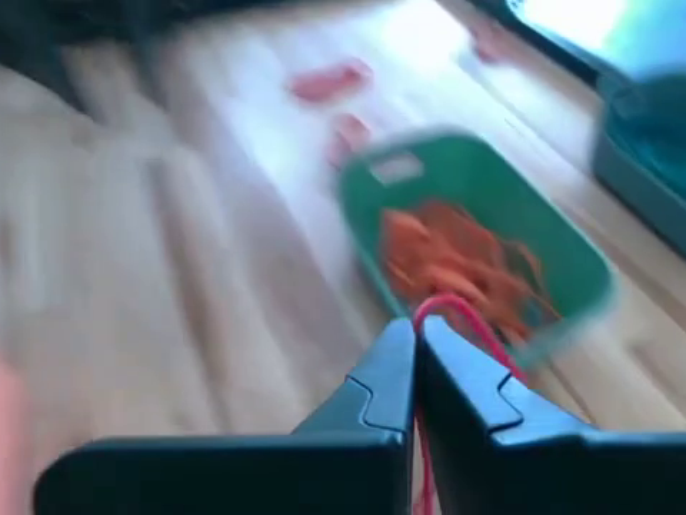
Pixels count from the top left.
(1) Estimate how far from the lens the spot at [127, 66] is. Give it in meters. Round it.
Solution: Approximately 0.47 meters.
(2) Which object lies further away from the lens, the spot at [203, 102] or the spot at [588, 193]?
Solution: The spot at [203, 102].
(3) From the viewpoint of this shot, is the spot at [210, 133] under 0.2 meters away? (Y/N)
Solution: N.
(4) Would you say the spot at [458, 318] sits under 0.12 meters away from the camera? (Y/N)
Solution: N.
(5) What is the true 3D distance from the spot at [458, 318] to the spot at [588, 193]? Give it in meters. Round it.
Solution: Approximately 0.18 meters.
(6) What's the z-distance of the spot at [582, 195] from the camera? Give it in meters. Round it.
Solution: Approximately 0.34 meters.
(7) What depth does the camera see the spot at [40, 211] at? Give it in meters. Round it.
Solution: Approximately 0.34 meters.
